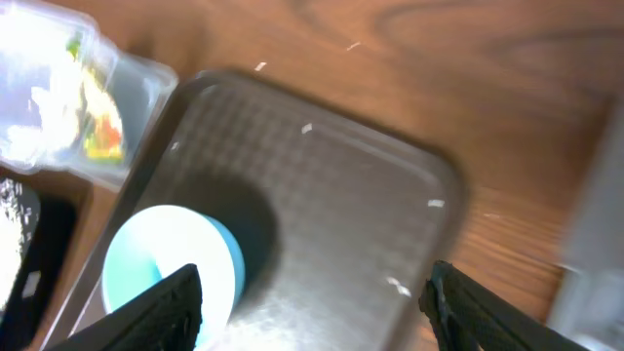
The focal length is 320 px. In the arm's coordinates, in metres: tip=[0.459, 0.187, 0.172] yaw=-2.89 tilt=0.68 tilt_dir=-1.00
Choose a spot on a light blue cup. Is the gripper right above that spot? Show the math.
Light blue cup: pixel (170, 237)
Where the gripper would land: (362, 259)
Gap right in the image ~ -0.163 m
Gap up in the image ~ 0.016 m
Image right, in the arm's axes = (cos(yaw), sin(yaw)) = (cos(-2.89), sin(-2.89)) = (-0.969, -0.249)
Image up, in the arm's axes = (-sin(yaw), cos(yaw)) = (0.249, -0.969)
Move = gap right * image right + gap up * image up = -0.163 * (-0.969, -0.249) + 0.016 * (0.249, -0.969) = (0.162, 0.025) m
Target = tip + move = (0.459, 0.187) + (0.162, 0.025) = (0.621, 0.212) m
Length of the move = sqrt(0.162**2 + 0.025**2) = 0.164 m
Lined up (within 0.02 m)? 0.164 >= 0.02, so no
